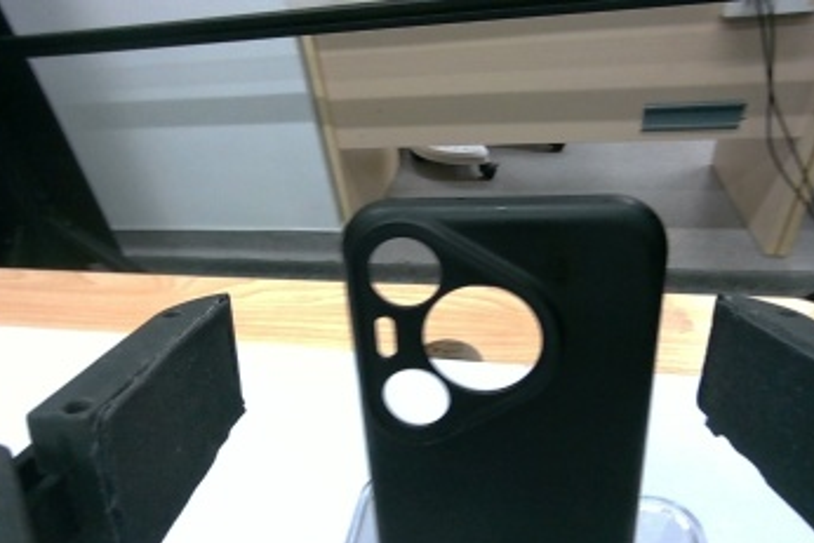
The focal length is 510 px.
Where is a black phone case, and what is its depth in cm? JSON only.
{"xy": [509, 389], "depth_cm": 12.8}
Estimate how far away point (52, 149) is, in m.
1.248
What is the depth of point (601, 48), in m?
1.124
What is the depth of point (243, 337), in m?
0.365
